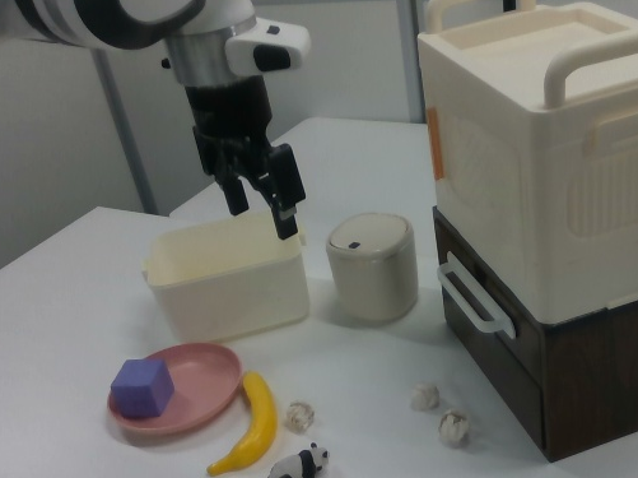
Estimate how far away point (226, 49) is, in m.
0.690
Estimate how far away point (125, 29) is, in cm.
60.5
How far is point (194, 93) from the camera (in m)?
0.729
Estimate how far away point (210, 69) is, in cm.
69.5
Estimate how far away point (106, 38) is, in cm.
60.7
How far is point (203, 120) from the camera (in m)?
0.737
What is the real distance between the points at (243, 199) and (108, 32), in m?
0.281
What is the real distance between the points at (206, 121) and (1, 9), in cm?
18.8
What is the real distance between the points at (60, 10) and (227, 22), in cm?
13.9
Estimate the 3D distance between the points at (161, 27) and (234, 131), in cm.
13.2
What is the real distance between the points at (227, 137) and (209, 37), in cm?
9.6
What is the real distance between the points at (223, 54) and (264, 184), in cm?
13.2
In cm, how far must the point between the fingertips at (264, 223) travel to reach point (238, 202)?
4.6
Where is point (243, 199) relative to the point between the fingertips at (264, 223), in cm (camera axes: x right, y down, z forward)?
-2.7, -2.9, 2.4
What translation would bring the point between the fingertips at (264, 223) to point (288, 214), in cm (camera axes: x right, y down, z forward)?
3.3, -0.4, -5.0
